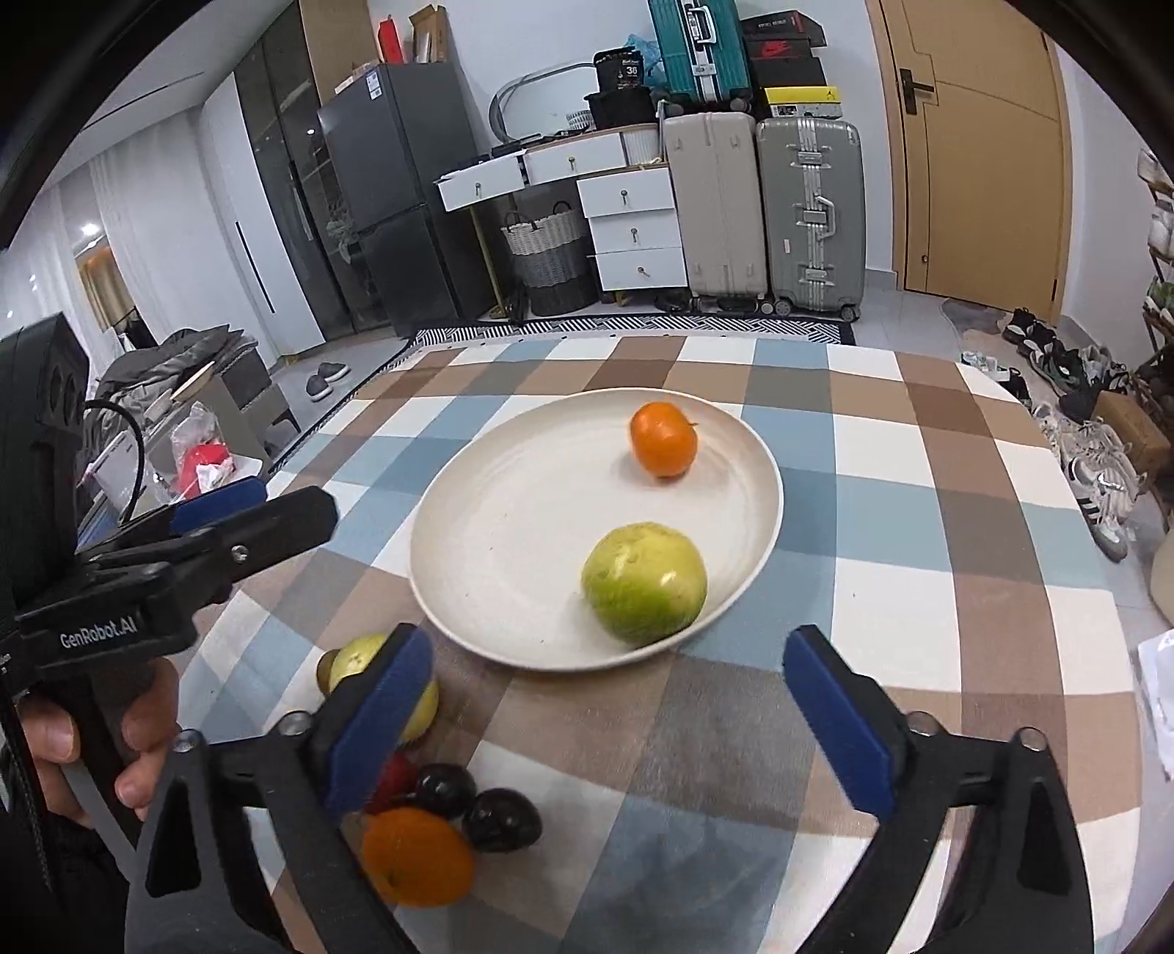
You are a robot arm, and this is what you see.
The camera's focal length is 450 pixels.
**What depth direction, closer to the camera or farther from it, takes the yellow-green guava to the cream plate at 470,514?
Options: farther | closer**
farther

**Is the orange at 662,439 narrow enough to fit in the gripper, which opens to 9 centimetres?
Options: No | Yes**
Yes

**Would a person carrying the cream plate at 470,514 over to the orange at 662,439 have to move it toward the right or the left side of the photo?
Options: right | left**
right

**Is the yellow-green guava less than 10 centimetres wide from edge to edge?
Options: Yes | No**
Yes

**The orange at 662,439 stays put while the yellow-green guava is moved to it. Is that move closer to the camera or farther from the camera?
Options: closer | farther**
farther

